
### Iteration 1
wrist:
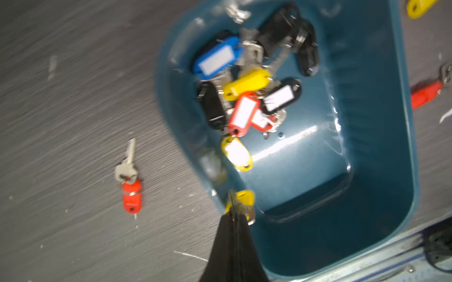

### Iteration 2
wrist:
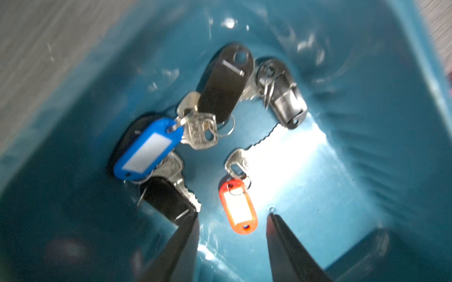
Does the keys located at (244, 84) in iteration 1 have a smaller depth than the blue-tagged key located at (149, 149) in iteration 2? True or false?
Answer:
false
